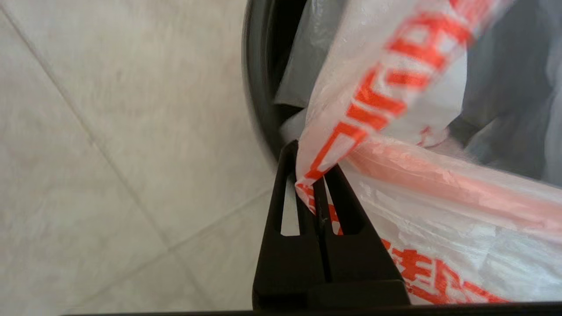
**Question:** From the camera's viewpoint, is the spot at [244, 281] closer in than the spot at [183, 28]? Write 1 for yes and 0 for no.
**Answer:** 0

